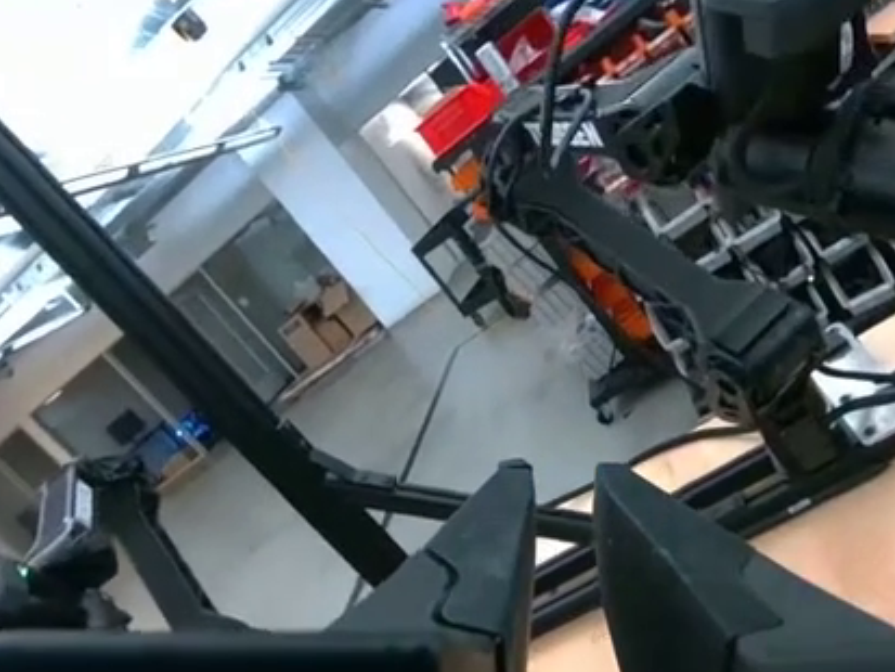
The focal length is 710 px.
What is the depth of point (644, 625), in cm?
8.3
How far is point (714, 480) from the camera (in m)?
0.610
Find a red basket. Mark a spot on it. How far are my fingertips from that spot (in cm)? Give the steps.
Where the fingertips would meet: at (561, 492), depth ~ 10.9 cm
Red basket: at (462, 109), depth ~ 240.2 cm
Ahead = object depth - fingertip depth = 240.2 - 10.9 = 229.3 cm
Right of the fingertips ~ -11.4 cm
Down from the fingertips ~ -91.8 cm
Total distance = sqrt(ahead**2 + right**2 + down**2) = sqrt(229.3**2 + (-11.4)**2 + (-91.8)**2) = 247.3 cm
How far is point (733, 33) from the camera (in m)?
0.313
